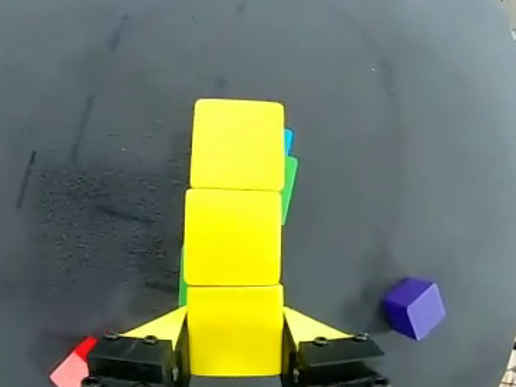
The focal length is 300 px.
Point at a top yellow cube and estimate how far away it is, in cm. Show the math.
Pixel: (238, 134)
Endpoints: (193, 143), (283, 146)
Size in pixels = √((283 - 193)² + (146 - 143)²) = 90 px
True size ≈ 2.9 cm
Distance = focal length × true size / size in pixels = 300 × 2.9 / 90 = 9.7 cm
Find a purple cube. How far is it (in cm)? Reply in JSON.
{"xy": [413, 304], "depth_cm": 16.1}
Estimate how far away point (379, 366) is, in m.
0.067
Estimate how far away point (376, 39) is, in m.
0.214
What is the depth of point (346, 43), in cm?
20.9
